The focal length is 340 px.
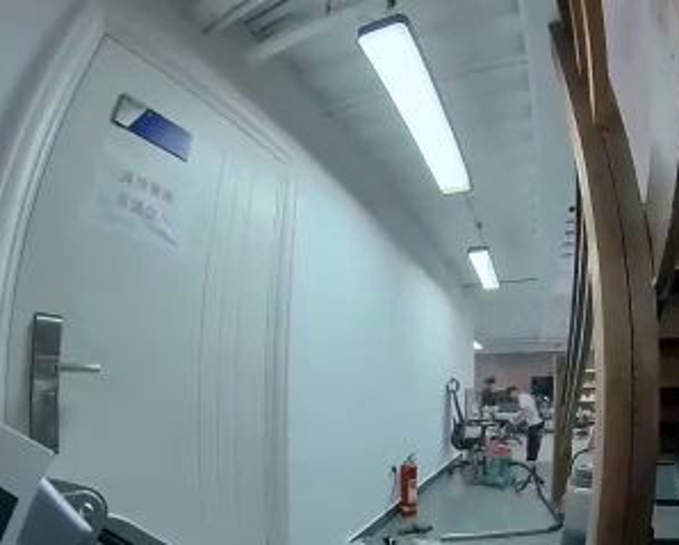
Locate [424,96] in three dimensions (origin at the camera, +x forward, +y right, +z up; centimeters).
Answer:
(154.7, 36.7, 81.9)

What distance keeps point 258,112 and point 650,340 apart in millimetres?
1729

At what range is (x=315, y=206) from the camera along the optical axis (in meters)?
1.861

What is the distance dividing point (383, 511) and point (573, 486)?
4.790 feet

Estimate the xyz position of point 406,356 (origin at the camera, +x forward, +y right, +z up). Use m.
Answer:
(2.603, 0.525, -0.652)

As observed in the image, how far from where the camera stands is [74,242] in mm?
869

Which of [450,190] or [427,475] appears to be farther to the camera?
[427,475]

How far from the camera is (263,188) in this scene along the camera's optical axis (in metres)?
1.552

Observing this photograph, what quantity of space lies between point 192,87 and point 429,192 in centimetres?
203.7

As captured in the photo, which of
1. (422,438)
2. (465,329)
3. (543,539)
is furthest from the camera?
(465,329)

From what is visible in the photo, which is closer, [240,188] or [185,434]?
[185,434]

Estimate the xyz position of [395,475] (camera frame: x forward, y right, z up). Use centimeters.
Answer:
(219.0, 38.8, -147.1)

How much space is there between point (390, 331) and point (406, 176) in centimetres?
121.4

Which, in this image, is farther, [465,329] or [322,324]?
[465,329]

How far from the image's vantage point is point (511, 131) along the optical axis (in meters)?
2.105

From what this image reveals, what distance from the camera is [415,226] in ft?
10.286

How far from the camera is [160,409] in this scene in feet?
3.180

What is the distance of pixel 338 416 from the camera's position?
1.734m

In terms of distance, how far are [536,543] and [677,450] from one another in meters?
1.209

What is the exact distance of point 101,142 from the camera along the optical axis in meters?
0.971

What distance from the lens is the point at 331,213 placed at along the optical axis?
6.497 feet

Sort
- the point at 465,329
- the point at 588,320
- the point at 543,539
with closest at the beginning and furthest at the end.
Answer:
the point at 588,320
the point at 543,539
the point at 465,329

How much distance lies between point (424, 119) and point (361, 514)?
2240 mm
